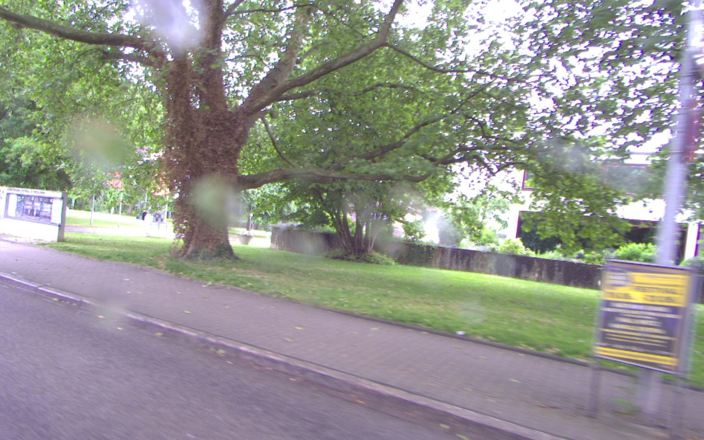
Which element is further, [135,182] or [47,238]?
[135,182]

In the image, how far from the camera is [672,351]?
4.04m

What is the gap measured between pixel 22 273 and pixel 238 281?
455 centimetres

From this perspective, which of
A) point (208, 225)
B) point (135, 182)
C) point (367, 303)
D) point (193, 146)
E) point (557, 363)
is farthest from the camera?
point (135, 182)

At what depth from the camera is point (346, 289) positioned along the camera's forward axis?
10.7m

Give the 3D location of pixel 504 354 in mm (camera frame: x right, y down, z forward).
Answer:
(2263, 1932, 6566)

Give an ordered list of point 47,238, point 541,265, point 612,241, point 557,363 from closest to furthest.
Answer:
point 557,363
point 612,241
point 47,238
point 541,265

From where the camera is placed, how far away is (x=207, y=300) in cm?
814

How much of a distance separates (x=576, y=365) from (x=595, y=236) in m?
11.0

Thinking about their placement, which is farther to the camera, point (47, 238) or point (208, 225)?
point (47, 238)

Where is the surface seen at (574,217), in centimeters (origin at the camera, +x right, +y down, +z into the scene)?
(732, -5, 1496)

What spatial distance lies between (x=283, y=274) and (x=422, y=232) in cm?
1628

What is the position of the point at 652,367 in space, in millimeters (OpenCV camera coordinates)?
(2724, 1294, 4081)

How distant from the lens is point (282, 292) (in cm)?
935

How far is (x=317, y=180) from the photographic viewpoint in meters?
14.6

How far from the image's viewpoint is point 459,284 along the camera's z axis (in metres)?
16.6

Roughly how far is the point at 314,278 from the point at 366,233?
41.9 feet

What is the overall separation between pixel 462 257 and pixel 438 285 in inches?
416

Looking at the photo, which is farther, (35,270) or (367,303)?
(35,270)

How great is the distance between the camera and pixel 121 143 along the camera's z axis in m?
20.8

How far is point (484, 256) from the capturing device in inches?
988

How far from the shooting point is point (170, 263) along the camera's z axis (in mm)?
11501

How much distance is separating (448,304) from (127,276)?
7.50 m
